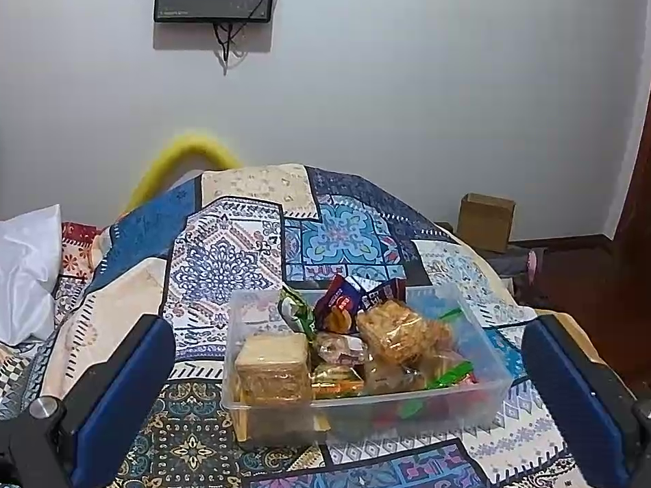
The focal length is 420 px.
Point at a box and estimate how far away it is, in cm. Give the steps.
Pixel: (484, 223)
Opposite edges: (458, 218), (511, 227)
Apparent size = √((511 − 458)² + (227 − 218)²) = 54 px
True size ≈ 20.0 cm
Distance from the camera = focal length × true size / apparent size = 420 × 20.0 / 54 = 155.6 cm
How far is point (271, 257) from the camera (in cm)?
62.2
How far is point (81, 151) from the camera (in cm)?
132.1
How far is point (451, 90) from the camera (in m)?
1.583
